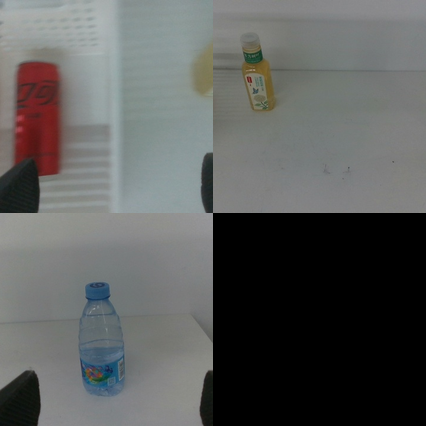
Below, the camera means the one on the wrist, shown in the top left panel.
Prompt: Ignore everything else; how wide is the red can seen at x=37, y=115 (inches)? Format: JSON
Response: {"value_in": 1.9}

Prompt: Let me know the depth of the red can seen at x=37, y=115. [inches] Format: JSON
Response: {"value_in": 11.8}

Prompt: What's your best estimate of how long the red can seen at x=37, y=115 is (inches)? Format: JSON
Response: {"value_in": 4.6}

